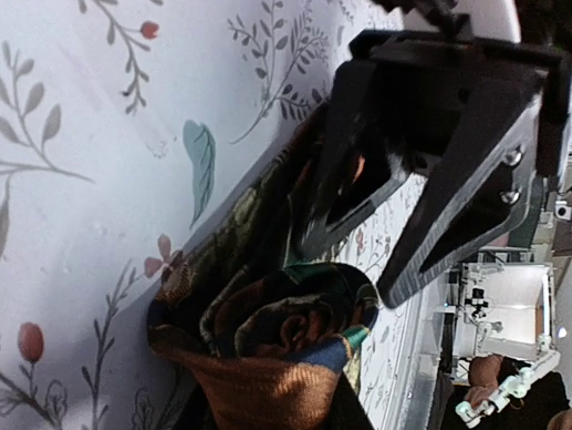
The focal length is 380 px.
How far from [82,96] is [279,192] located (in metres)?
0.079

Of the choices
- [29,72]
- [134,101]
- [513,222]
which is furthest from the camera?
[513,222]

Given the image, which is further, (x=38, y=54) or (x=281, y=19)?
(x=281, y=19)

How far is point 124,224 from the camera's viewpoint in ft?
0.256

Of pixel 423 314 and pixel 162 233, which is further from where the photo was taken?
pixel 423 314

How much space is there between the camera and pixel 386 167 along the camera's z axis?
0.165 metres

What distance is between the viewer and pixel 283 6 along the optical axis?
141mm

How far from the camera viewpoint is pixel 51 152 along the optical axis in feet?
0.202

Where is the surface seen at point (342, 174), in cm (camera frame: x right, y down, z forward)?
(2.2, -1.5, 14.3)

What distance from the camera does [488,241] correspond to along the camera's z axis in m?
0.134

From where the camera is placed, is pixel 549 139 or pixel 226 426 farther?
pixel 549 139

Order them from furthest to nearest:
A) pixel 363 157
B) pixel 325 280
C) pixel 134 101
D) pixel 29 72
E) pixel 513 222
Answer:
1. pixel 363 157
2. pixel 513 222
3. pixel 325 280
4. pixel 134 101
5. pixel 29 72

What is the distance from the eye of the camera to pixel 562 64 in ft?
0.320

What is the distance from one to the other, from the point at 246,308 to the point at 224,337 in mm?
13

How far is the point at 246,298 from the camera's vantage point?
0.327ft

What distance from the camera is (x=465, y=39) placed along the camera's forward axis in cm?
13.1

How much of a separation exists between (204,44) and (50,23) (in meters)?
0.049

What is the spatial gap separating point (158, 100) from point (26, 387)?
0.071 metres

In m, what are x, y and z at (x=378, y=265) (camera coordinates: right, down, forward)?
(0.067, 0.037, 0.266)

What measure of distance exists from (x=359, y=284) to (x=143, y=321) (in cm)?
5.9

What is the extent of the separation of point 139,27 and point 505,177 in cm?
12.9

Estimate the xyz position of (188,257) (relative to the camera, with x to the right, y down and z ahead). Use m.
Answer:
(-0.025, 0.011, 0.097)

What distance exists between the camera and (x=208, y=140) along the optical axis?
0.103m
